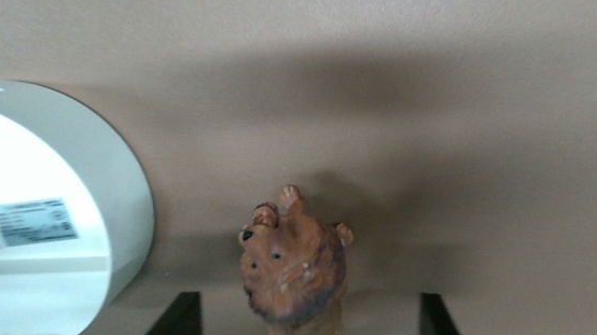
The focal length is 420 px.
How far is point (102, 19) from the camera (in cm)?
17.2
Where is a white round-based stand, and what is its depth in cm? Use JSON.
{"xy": [55, 209], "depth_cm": 16.8}
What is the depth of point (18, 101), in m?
0.16
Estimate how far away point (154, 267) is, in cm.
20.8
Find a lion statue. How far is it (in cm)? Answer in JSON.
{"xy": [297, 301], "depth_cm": 12.0}
